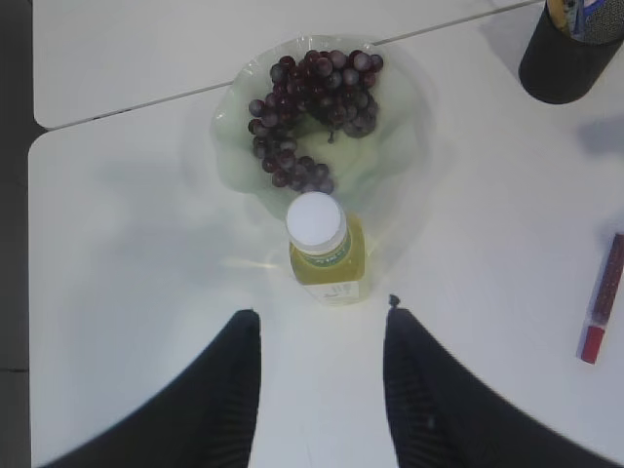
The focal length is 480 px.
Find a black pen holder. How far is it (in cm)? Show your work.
Pixel: (562, 67)
Opposite edges: (527, 46), (598, 75)
Apparent size = √((598 − 527)² + (75 − 46)²) = 77 px
Physical size ≈ 7.6 cm
Depth = focal length × physical size ÷ apparent size = 480 × 7.6 ÷ 77 = 47.4 cm
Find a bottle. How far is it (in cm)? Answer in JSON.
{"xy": [328, 253], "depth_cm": 33.1}
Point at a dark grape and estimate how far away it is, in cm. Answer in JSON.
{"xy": [363, 58], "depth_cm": 50.4}
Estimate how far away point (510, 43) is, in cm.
57.0
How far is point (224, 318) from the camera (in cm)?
52.0
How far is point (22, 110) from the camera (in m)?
0.94
